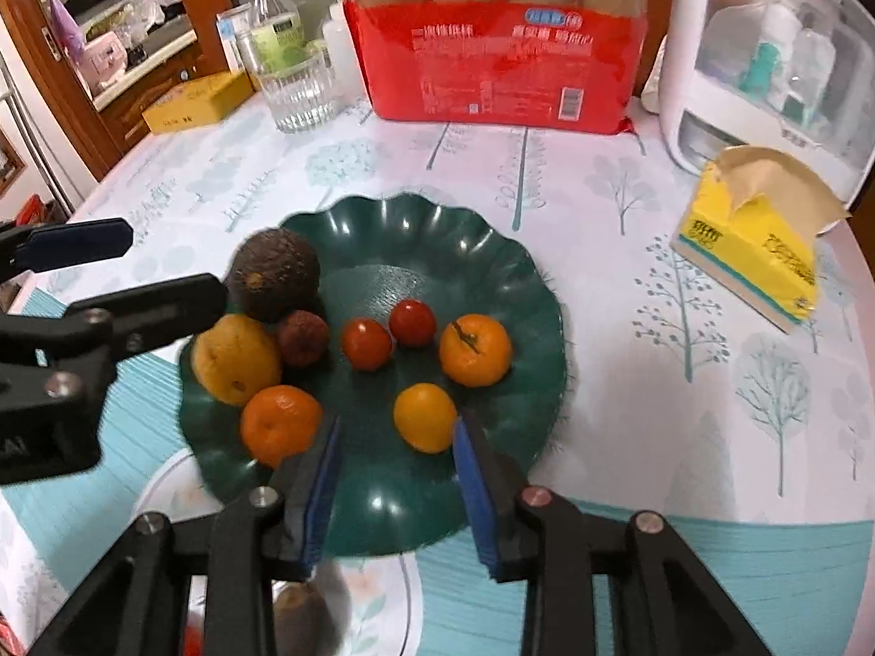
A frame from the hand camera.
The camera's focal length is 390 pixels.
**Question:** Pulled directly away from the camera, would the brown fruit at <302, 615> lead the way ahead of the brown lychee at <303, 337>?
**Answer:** No

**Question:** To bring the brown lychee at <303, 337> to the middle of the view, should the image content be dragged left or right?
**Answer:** Right

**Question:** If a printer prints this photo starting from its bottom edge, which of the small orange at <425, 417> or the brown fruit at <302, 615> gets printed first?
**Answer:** The brown fruit

